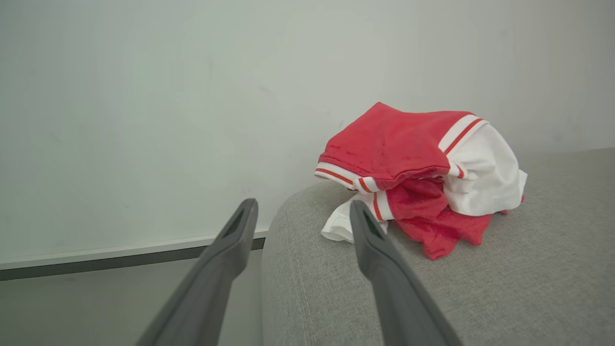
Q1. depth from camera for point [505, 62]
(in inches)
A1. approx. 20.6 in

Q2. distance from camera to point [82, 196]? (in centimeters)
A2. approx. 50.2 cm

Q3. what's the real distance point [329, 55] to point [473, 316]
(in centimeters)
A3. approx. 47.0 cm

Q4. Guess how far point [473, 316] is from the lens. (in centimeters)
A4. approx. 15.1 cm

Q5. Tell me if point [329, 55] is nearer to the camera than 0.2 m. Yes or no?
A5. no

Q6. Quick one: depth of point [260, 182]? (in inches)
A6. approx. 22.6 in

